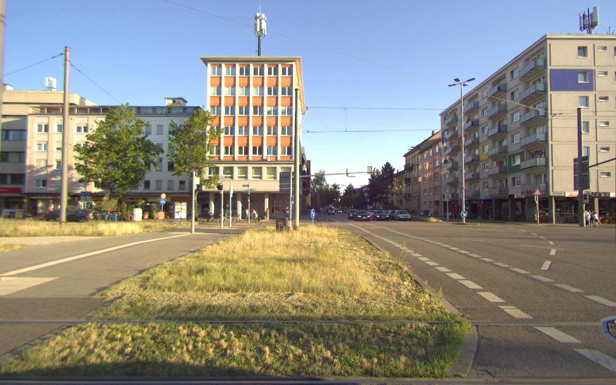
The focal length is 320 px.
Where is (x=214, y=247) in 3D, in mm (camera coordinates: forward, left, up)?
(9395, 2845, -1516)

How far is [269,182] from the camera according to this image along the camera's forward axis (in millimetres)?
45052

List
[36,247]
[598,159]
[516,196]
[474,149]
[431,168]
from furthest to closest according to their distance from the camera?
[431,168] > [474,149] > [516,196] > [598,159] > [36,247]

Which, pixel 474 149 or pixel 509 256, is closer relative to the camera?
pixel 509 256

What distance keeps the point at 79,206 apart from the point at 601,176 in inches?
2879

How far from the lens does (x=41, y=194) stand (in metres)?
51.9

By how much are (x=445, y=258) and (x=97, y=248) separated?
10.2 m

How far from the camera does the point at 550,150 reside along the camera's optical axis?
3626cm

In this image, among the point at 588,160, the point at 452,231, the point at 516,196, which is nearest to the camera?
the point at 452,231

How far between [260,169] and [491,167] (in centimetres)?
3344

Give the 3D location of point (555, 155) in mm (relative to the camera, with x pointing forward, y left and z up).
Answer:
(36242, -28177, 4375)

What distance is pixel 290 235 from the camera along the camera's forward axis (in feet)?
43.8

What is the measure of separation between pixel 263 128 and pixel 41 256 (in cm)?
3869

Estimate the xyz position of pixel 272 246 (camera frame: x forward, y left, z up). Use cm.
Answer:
(984, 118, -156)

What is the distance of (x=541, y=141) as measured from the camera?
37.1 metres

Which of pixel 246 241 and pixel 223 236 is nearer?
pixel 246 241

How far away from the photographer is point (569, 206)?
3870cm

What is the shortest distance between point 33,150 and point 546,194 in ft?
247

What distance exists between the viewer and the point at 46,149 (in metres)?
52.3

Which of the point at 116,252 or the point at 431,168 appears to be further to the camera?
the point at 431,168

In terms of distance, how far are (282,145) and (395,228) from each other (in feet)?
96.5

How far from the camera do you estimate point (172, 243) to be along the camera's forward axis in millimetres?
10699

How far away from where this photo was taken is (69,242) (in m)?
10.9
